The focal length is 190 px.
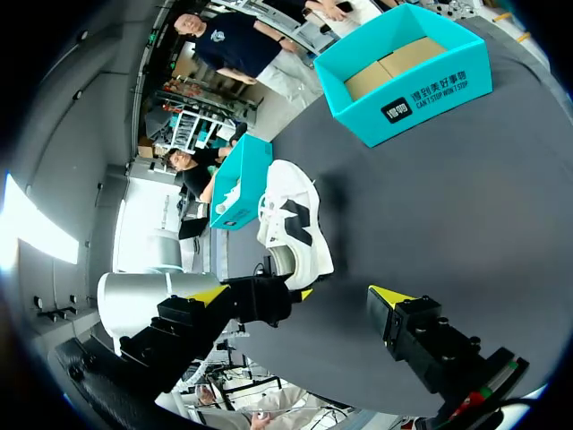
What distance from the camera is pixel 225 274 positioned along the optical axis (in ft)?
3.218

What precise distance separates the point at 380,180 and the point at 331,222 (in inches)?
6.30

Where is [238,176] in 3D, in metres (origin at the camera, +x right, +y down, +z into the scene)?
(-0.341, -0.240, 0.978)

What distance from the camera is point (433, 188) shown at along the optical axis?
287mm

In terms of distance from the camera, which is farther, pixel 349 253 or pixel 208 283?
pixel 349 253

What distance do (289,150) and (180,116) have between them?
126.27 inches

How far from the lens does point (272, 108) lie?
104.94 inches

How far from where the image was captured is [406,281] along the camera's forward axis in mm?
305

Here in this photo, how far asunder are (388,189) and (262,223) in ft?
0.890

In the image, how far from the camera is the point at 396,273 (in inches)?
12.75

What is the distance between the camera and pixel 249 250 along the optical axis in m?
0.786

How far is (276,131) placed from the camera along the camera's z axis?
2.412 meters

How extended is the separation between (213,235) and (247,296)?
3.877ft

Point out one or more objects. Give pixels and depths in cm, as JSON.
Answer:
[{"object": "open teal shoebox", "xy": [422, 86], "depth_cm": 21.8}, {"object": "shoe", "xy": [292, 219], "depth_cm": 36.6}]

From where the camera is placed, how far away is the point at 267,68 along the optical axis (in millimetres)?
1080

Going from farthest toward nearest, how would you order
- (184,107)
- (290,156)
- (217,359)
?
1. (184,107)
2. (217,359)
3. (290,156)

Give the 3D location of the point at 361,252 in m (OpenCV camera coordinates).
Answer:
(0.132, 0.069, 0.393)

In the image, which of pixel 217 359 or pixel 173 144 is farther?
pixel 173 144
